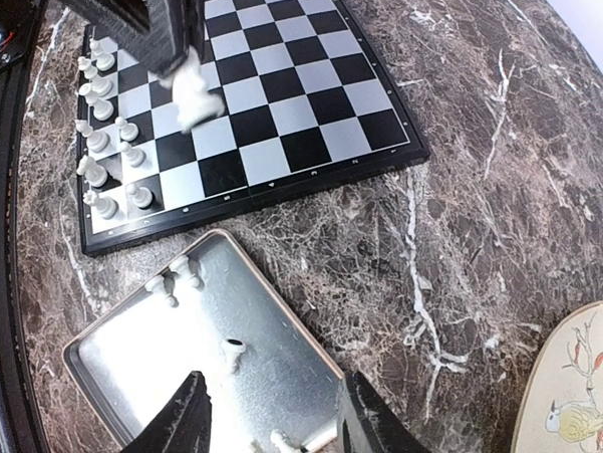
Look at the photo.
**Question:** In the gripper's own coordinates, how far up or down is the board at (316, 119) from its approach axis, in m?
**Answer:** 0.041 up

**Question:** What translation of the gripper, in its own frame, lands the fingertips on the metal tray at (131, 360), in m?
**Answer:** 0.107 left / 0.111 down / 0.096 forward

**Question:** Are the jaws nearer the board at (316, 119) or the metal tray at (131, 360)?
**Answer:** metal tray

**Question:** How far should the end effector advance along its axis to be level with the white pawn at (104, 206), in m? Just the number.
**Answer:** 0.157

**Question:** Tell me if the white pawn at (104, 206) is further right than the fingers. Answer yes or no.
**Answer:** no

